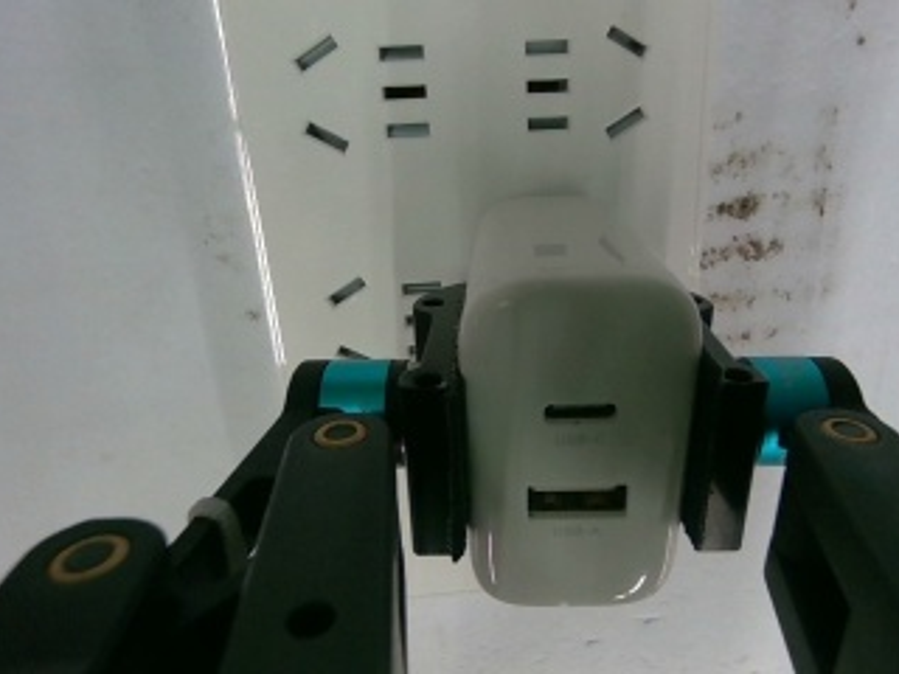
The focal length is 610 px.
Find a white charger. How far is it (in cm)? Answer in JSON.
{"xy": [582, 318], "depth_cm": 7.7}
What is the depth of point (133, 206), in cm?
13.4
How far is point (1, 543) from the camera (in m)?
0.159
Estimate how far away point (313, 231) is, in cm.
11.2
